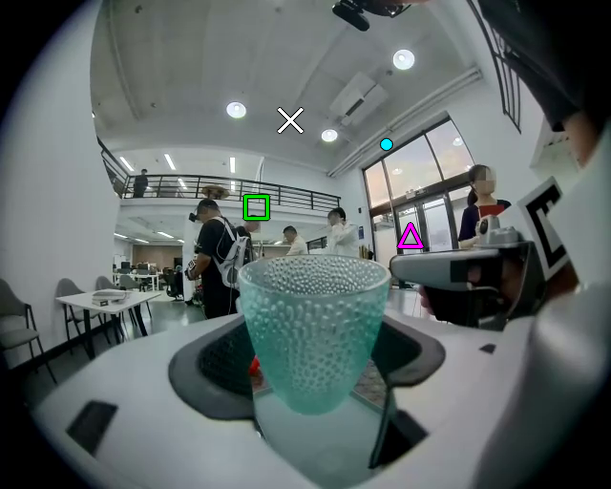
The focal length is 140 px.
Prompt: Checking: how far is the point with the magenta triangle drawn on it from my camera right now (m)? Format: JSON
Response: {"value_m": 3.71}

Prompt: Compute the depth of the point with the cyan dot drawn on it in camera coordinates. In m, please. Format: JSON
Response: {"value_m": 3.76}

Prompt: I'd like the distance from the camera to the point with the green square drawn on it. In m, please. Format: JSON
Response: {"value_m": 4.02}

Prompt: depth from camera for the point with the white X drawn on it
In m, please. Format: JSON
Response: {"value_m": 4.02}

